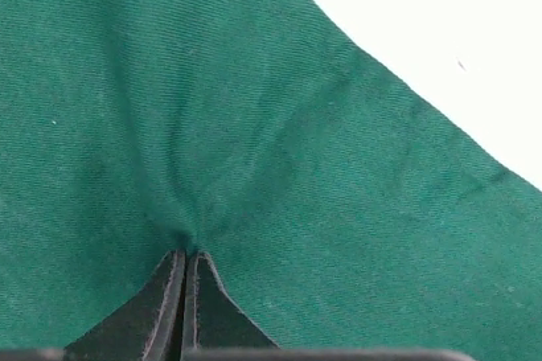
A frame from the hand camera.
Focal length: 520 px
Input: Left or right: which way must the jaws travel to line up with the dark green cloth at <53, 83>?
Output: left
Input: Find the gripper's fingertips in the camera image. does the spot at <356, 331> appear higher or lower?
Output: lower
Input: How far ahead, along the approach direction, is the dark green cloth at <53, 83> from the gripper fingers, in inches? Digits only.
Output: 1.2
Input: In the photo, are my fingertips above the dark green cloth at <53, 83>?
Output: no
